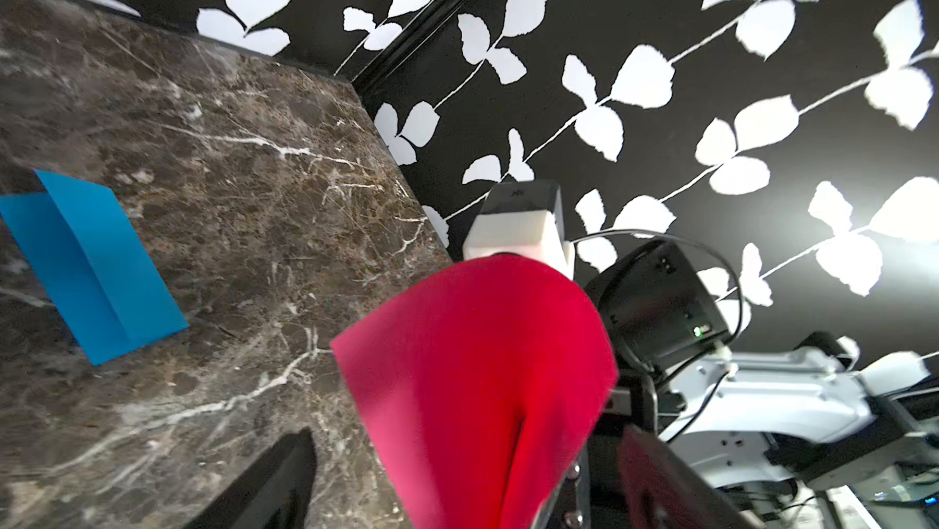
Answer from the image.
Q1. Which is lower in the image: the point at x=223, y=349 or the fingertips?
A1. In the image, the fingertips appear lower than the point at x=223, y=349.

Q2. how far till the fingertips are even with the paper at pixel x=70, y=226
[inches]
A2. About 5.7 in.

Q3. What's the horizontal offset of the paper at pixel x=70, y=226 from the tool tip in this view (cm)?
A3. That's 25.7 cm to the left.

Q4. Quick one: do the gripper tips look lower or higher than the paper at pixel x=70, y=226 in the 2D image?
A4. The gripper tips are lower in the 2D image.

